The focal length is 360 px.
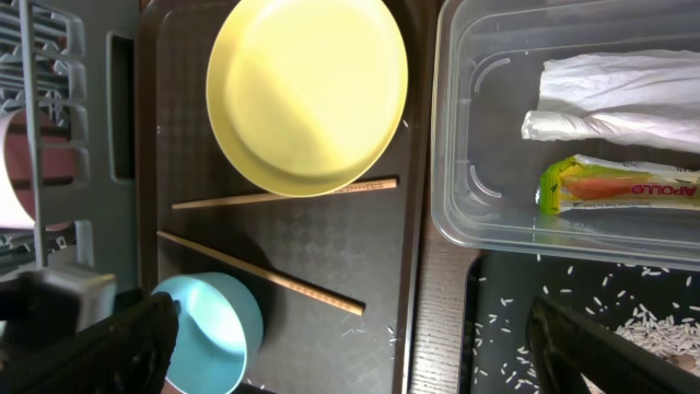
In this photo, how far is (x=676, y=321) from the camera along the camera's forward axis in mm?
235

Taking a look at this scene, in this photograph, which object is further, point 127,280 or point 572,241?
point 127,280

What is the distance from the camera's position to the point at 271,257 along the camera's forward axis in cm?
34.3

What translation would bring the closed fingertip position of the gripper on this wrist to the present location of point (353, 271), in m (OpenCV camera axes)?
(0.006, 0.033, 0.219)

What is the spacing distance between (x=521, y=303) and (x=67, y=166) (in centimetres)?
41.0

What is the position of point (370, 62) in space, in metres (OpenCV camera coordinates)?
(0.019, -0.107, 0.287)

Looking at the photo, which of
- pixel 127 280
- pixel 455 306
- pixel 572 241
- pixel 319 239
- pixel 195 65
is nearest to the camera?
pixel 572 241

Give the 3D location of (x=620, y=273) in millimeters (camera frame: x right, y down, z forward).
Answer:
(190, 54, 244)

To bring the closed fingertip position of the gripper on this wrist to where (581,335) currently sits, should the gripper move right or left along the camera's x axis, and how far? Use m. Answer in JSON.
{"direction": "right", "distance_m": 0.048}

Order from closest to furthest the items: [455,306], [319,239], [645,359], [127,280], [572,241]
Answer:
[645,359], [572,241], [455,306], [319,239], [127,280]

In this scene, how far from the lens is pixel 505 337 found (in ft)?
0.898

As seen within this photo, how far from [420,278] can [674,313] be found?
0.169 metres

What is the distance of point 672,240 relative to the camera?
22.4 centimetres

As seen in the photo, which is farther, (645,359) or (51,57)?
(51,57)

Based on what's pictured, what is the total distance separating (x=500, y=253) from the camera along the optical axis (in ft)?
0.884

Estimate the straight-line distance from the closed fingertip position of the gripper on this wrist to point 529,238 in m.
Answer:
0.204

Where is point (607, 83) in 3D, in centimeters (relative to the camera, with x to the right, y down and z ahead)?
(16.6, -7.1, 22.4)

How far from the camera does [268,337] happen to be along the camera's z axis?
13.90 inches

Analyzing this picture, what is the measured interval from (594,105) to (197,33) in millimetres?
345

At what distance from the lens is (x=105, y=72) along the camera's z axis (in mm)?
348

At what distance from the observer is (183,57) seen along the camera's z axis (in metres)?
0.355

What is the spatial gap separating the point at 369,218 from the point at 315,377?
0.542ft

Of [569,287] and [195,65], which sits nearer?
[569,287]

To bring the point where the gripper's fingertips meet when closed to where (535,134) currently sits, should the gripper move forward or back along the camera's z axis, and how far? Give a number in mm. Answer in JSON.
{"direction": "forward", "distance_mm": 142}

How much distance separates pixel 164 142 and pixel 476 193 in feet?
1.030

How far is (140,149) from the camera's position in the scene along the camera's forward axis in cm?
37.7

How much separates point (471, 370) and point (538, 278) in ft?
0.305
